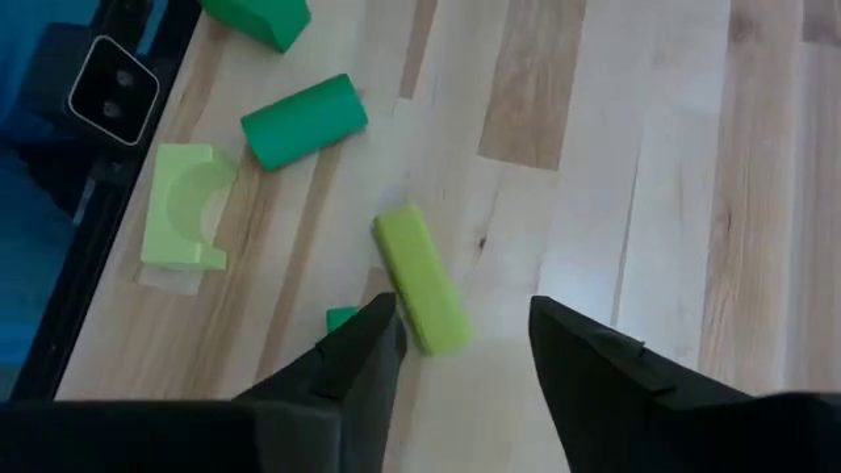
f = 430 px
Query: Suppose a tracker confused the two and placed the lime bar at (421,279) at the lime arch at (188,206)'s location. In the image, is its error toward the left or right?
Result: left
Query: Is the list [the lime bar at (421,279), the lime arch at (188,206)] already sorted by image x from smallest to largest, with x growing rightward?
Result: no
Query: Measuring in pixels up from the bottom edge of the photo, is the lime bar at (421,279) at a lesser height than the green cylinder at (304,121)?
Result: yes
